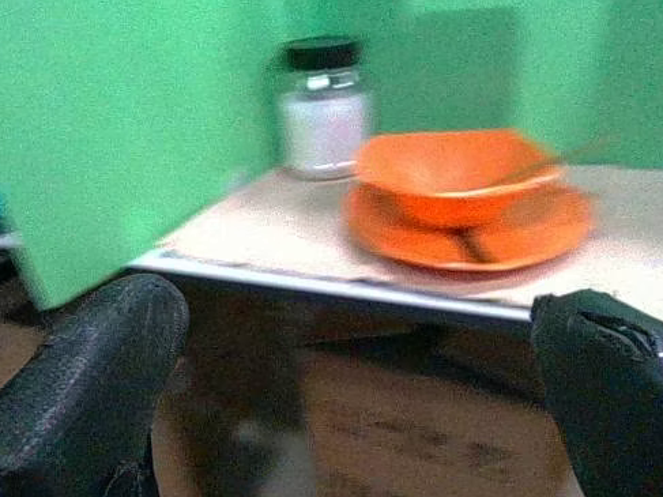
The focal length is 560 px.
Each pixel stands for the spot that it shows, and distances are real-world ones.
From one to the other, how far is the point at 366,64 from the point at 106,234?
368 mm

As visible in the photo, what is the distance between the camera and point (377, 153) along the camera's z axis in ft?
1.819

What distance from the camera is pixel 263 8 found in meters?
0.621

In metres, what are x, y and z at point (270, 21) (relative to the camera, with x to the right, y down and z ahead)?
(-0.070, -0.258, 0.633)

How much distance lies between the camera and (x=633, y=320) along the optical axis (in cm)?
7.8

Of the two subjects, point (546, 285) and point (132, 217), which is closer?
point (546, 285)

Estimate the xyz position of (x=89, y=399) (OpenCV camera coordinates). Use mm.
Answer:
(-29, 18, 64)

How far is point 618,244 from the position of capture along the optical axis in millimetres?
457

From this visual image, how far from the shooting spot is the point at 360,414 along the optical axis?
66.1cm

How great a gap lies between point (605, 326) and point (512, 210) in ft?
1.444

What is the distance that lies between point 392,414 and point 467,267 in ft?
0.961

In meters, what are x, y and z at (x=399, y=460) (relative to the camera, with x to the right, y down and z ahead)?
(0.081, 0.256, 0.664)

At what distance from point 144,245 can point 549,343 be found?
47.1 cm

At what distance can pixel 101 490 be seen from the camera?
0.067m

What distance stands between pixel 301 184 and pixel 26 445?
1.909 ft

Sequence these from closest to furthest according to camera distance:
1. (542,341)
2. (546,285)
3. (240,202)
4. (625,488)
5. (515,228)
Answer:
1. (625,488)
2. (542,341)
3. (546,285)
4. (515,228)
5. (240,202)

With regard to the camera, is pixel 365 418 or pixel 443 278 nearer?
pixel 443 278

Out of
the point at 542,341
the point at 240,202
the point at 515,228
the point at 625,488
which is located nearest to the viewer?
the point at 625,488

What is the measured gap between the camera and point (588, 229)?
0.453 metres

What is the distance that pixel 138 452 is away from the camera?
3.07 inches

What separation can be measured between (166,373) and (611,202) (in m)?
0.534

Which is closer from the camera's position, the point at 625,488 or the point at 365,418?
the point at 625,488

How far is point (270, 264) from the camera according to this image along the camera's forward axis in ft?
1.518
